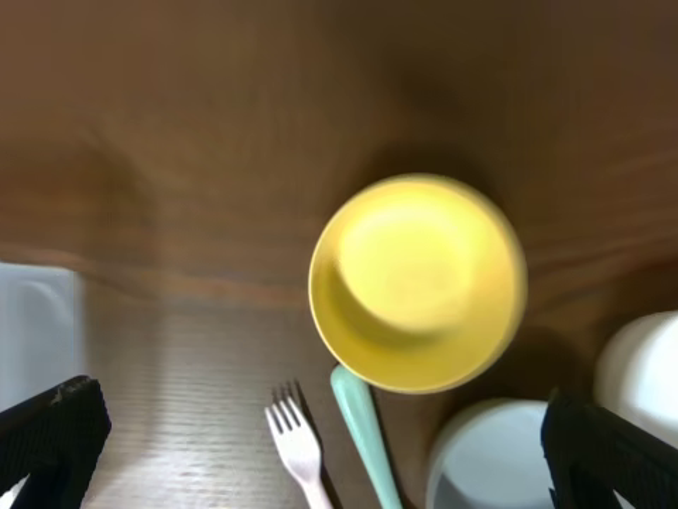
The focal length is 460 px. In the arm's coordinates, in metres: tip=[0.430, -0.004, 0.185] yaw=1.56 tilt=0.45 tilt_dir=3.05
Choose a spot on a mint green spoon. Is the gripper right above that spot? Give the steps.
Mint green spoon: pixel (352, 389)
Where the gripper would land: (306, 312)
Offset right in the picture ≈ 0.030 m
Offset up in the picture ≈ -0.048 m
Picture right, in the arm's axes = (cos(yaw), sin(yaw)) = (cos(1.56), sin(1.56)) = (0.011, 1.000)
Picture up, in the arm's axes = (-sin(yaw), cos(yaw)) = (-1.000, 0.011)
Move = offset right × picture right + offset up × picture up = 0.030 × (0.011, 1.000) + (-0.048) × (-1.000, 0.011) = (0.048, 0.029) m
New position = tip + move = (0.430, -0.004) + (0.048, 0.029) = (0.478, 0.025) m
Length of the move = √(0.048² + 0.029²) = 0.056 m
Lined up (within 0.02 m)? 0.056 ≥ 0.02, so no
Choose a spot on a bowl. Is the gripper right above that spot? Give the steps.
Bowl: pixel (417, 267)
Where the gripper would land: (306, 312)
Offset right in the picture ≈ 0.071 m
Offset up in the picture ≈ 0.030 m
Picture right, in the arm's axes = (cos(yaw), sin(yaw)) = (cos(1.56), sin(1.56)) = (0.011, 1.000)
Picture up, in the arm's axes = (-sin(yaw), cos(yaw)) = (-1.000, 0.011)
Move = offset right × picture right + offset up × picture up = 0.071 × (0.011, 1.000) + 0.030 × (-1.000, 0.011) = (-0.029, 0.071) m
New position = tip + move = (0.430, -0.004) + (-0.029, 0.071) = (0.401, 0.067) m
Length of the move = √((-0.029)² + 0.071²) = 0.077 m
Lined up (within 0.02 m)? 0.077 ≥ 0.02, so no
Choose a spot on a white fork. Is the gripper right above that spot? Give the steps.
White fork: pixel (291, 431)
Where the gripper would land: (306, 312)
Offset right in the picture ≈ -0.009 m
Offset up in the picture ≈ -0.076 m
Picture right, in the arm's axes = (cos(yaw), sin(yaw)) = (cos(1.56), sin(1.56)) = (0.011, 1.000)
Picture up, in the arm's axes = (-sin(yaw), cos(yaw)) = (-1.000, 0.011)
Move = offset right × picture right + offset up × picture up = -0.009 × (0.011, 1.000) + (-0.076) × (-1.000, 0.011) = (0.076, -0.010) m
New position = tip + move = (0.430, -0.004) + (0.076, -0.010) = (0.506, -0.014) m
Length of the move = √(0.076² + (-0.010)²) = 0.077 m
Lined up (within 0.02 m)? 0.077 ≥ 0.02, so no
